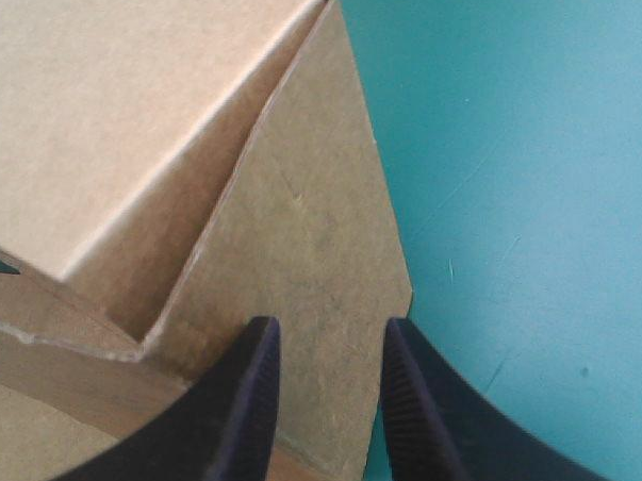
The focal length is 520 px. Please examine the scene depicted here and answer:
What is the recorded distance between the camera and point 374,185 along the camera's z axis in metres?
0.18

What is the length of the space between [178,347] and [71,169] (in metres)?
0.04

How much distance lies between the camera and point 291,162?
12.4cm

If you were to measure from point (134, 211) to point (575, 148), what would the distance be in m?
0.25

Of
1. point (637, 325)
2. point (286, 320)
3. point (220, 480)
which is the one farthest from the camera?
point (637, 325)

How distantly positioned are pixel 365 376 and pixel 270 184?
13.1 cm

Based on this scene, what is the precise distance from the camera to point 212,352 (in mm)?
111

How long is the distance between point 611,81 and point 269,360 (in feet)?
0.84

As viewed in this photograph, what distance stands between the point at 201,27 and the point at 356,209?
3.03 inches

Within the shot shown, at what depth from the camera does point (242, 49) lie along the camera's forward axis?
107 millimetres

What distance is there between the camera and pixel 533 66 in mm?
290

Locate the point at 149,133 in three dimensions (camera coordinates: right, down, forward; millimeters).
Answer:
(-32, -20, 99)

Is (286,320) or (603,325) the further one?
(603,325)

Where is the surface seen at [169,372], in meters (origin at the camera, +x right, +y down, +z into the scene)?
(-0.029, 0.025, 0.102)

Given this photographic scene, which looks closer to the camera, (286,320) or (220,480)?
(220,480)

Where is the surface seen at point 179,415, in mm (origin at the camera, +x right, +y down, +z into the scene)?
(-21, 26, 80)

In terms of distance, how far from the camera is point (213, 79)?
10.4cm

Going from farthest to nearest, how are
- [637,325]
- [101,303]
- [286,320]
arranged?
[637,325] > [286,320] > [101,303]

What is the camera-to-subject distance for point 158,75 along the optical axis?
108mm

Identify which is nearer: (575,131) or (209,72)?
(209,72)

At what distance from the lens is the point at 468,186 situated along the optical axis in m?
0.28

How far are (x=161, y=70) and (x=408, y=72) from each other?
23.7 centimetres

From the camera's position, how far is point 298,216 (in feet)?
0.44
